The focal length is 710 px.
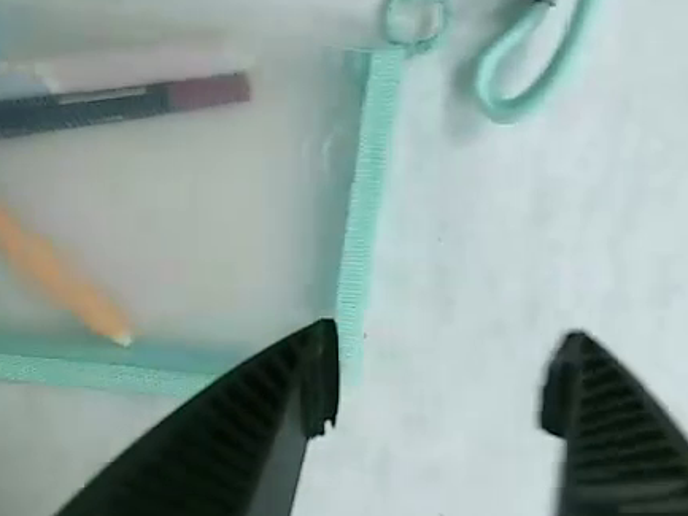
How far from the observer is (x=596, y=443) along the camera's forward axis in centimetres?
9.9

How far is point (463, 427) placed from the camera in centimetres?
26.5

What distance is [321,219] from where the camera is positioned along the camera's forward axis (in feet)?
0.845

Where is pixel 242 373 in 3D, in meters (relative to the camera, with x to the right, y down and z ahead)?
(-0.016, 0.019, 0.118)

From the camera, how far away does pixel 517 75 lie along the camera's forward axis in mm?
248

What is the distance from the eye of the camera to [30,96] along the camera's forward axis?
25.1cm

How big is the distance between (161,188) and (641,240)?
17.4 cm

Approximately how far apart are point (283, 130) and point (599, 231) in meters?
0.119

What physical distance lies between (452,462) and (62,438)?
143 mm

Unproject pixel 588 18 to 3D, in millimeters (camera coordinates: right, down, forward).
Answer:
(83, -81, 237)

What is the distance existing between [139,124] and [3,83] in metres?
0.046

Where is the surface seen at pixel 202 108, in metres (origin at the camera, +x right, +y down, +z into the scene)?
(-0.050, -0.053, 0.254)

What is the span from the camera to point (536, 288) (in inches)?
10.16

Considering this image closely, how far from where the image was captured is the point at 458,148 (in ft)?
0.828

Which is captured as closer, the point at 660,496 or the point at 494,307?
the point at 660,496

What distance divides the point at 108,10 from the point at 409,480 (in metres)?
0.199

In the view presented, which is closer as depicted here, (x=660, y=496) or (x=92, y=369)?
(x=660, y=496)

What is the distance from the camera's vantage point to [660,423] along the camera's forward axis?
10.2cm

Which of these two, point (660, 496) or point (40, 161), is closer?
point (660, 496)

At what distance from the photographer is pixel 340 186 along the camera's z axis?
25.6 centimetres

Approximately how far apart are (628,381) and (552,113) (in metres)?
0.157
